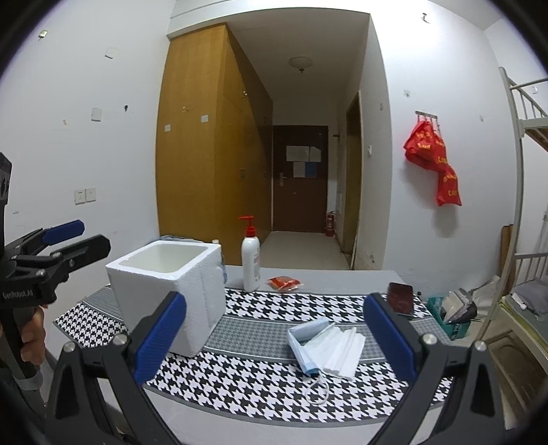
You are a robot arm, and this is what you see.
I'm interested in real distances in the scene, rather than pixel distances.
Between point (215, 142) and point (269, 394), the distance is 162 centimeters.
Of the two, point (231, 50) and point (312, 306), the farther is point (231, 50).
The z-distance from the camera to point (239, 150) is 209 centimeters.
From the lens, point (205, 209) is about 163 centimeters away.
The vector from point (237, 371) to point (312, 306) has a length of 25 centimeters.
